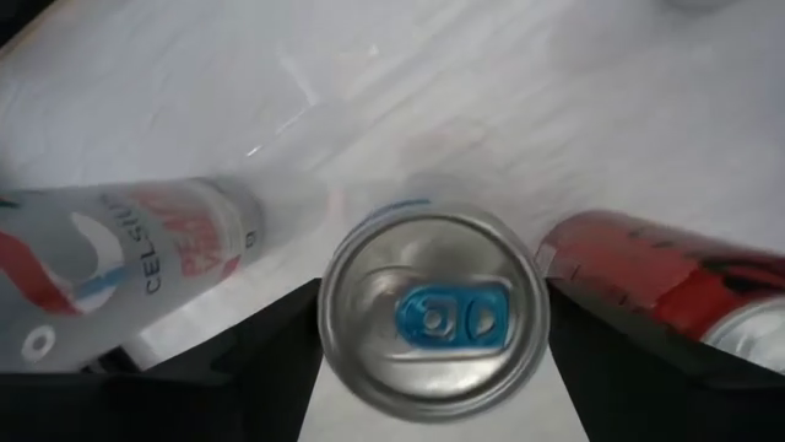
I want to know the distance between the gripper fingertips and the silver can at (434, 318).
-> 0.021 m
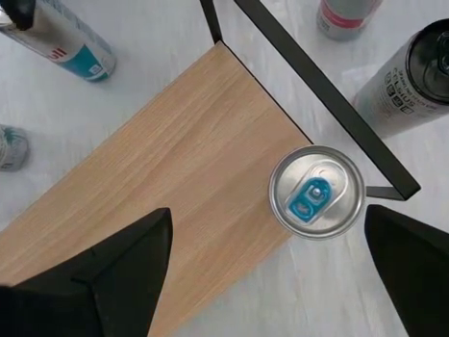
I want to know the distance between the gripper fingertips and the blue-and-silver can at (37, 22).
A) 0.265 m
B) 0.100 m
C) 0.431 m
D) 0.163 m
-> A)
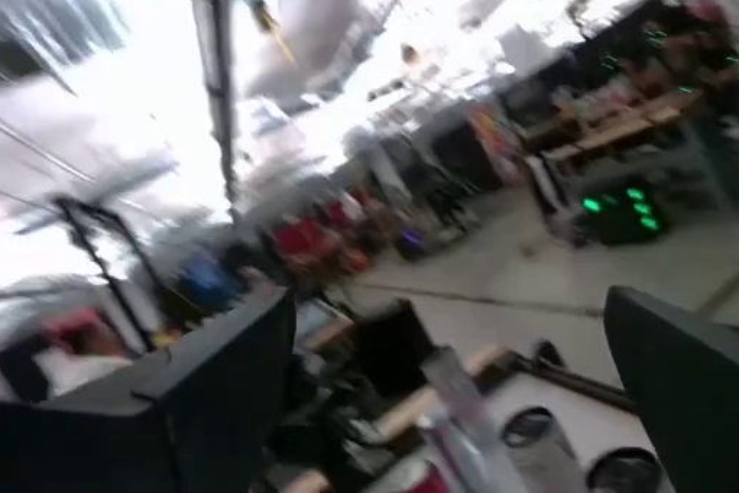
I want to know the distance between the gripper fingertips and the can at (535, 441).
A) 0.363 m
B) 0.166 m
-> A)
